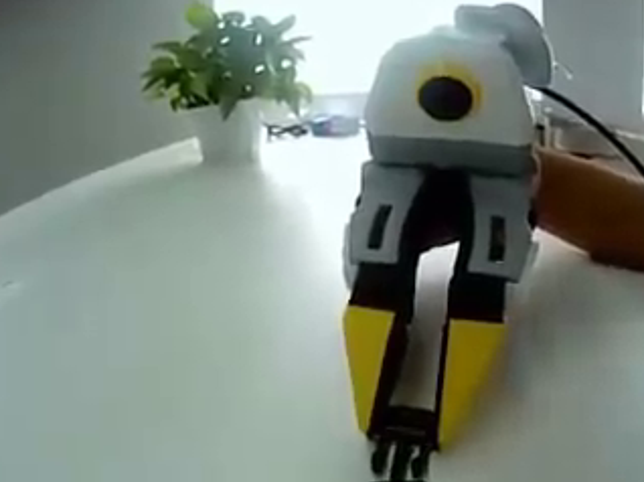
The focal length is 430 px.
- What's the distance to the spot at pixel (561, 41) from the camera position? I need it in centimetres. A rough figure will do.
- Approximately 181 centimetres.
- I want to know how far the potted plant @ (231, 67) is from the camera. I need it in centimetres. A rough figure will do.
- Approximately 81 centimetres.
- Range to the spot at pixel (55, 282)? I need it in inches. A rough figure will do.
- Approximately 14 inches.
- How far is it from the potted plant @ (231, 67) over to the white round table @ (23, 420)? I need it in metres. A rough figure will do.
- Approximately 0.78 metres.
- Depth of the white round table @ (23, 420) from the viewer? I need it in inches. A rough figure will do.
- Approximately 7 inches.
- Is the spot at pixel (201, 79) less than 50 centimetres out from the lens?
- No.
